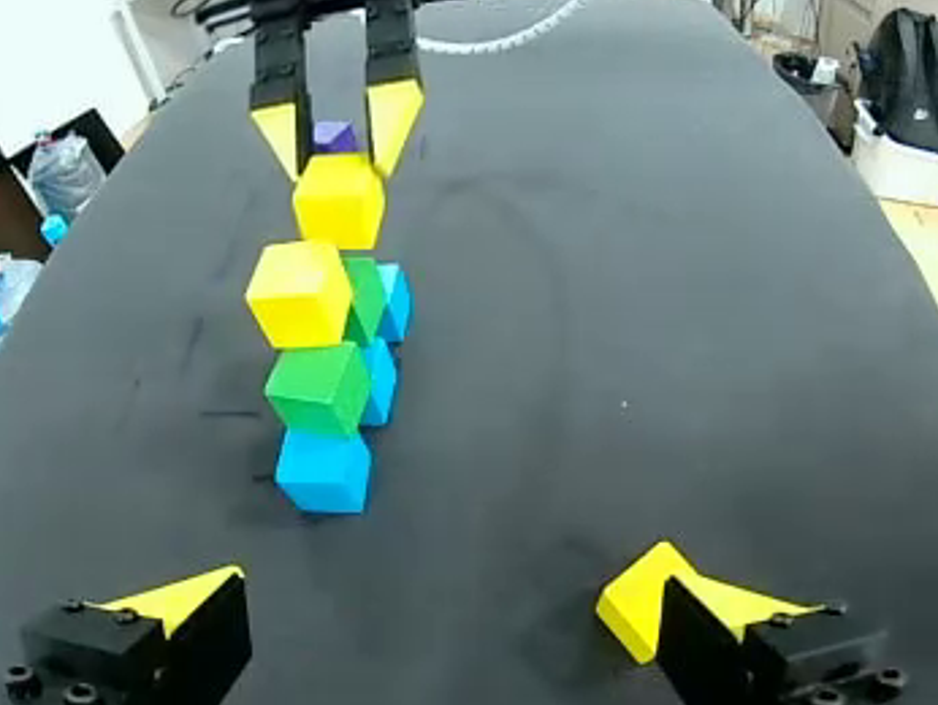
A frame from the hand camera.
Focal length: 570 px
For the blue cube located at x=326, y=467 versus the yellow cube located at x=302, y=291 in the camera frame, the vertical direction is down.
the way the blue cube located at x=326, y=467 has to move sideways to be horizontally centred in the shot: right.
